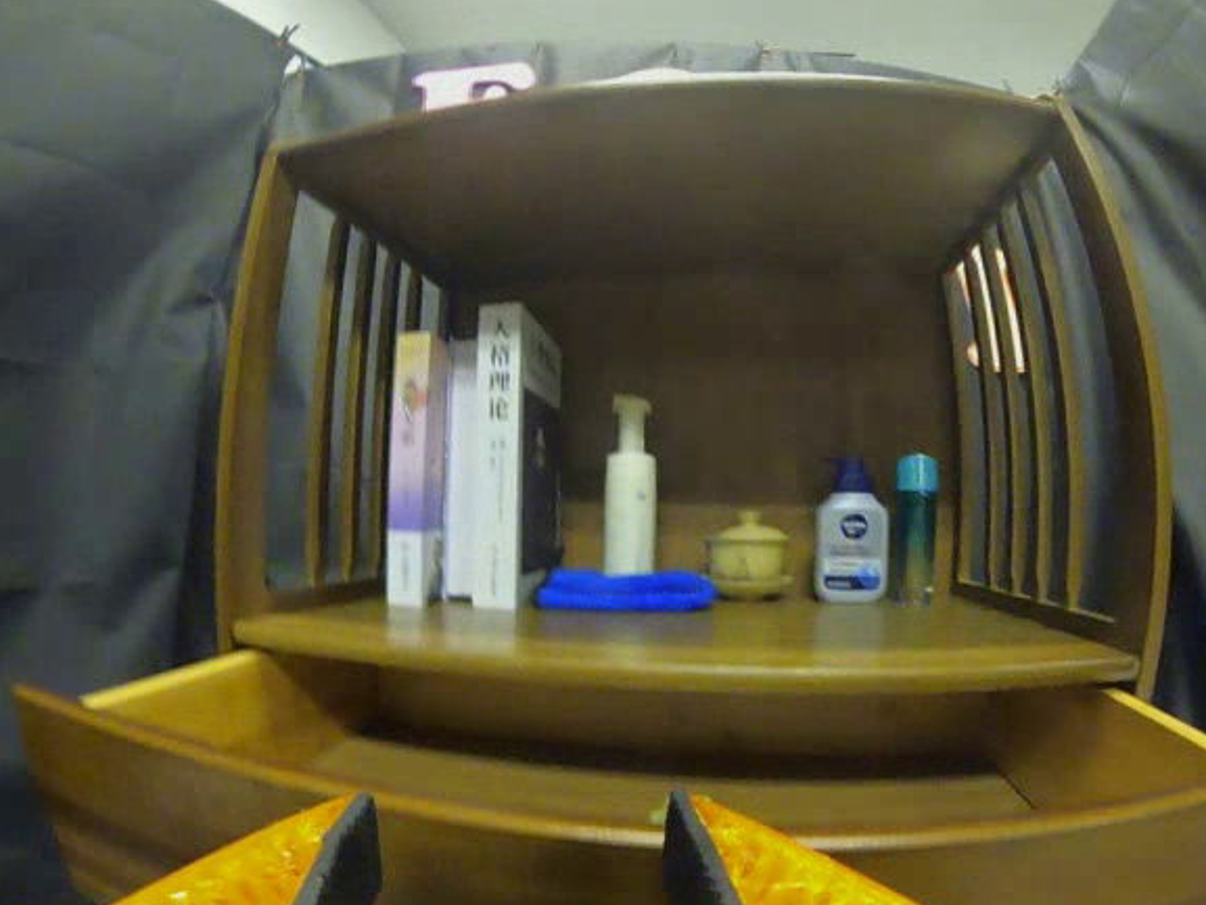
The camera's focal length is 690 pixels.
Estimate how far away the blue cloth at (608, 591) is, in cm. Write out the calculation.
Real span ≈ 13.8 cm
Edges: (538, 590), (715, 593)
Apparent span = √((715 − 538)² + (593 − 590)²) = 177 px
Distance = focal length × real span / apparent span = 690 × 13.8 / 177 = 53.8 cm
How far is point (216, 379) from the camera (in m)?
1.014
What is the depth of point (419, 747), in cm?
48.9
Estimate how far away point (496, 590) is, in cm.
53.1
